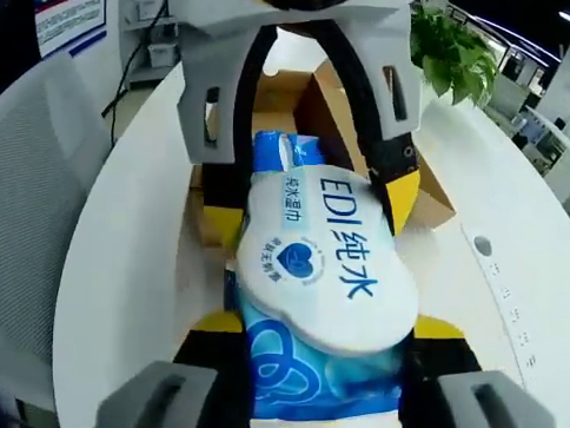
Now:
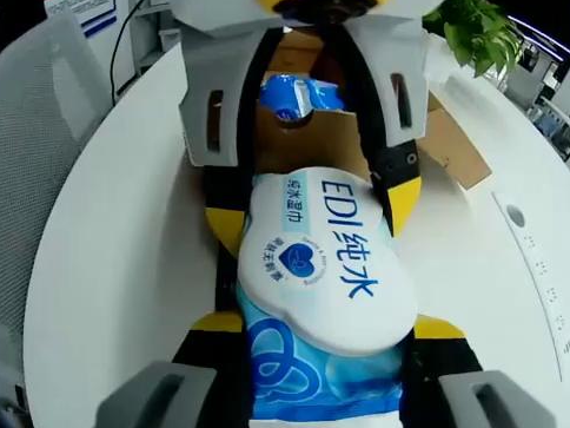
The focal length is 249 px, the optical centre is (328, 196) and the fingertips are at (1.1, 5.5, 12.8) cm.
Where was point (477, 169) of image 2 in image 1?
[444, 210]
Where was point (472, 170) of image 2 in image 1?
[439, 212]
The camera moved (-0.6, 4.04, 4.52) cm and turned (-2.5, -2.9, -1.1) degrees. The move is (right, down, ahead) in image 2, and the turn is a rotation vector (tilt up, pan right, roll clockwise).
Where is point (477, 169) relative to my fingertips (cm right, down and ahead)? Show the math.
In image 1: (444, 210)
Lens distortion: too large to triangulate
Depth by eye: about 23.2 cm
Right of the camera: about 16.1 cm
Down from the camera: about -3.0 cm
From the fingertips = (right, down, depth) - fingertips = (16.1, -3.0, 23.2) - (1.1, 5.5, 12.8) = (15.0, -8.5, 10.4) cm
Between the fingers? no
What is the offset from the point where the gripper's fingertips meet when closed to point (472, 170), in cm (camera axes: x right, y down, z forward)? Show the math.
In image 1: (439, 212)
Lens distortion: too large to triangulate
Depth by eye: about 23.4 cm
Right of the camera: about 15.6 cm
Down from the camera: about -2.9 cm
From the fingertips = (right, down, depth) - fingertips = (15.6, -2.9, 23.4) - (1.1, 5.5, 12.8) = (14.5, -8.4, 10.6) cm
Between the fingers? no
